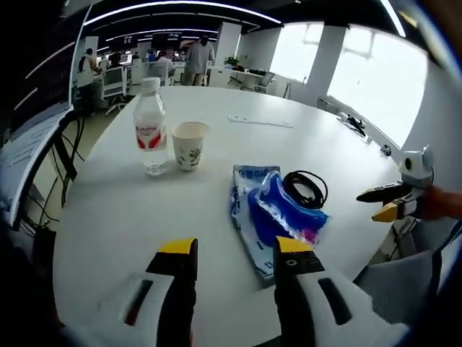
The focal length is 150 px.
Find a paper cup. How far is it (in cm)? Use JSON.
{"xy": [189, 145], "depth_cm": 24.5}
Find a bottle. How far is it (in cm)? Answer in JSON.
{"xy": [150, 127], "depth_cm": 19.8}
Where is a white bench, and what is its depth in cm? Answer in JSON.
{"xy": [130, 217], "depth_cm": 19.1}
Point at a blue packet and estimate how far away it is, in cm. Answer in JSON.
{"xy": [273, 216], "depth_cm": 21.4}
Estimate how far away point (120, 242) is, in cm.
15.7
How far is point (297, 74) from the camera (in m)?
2.963
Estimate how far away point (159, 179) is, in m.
0.262
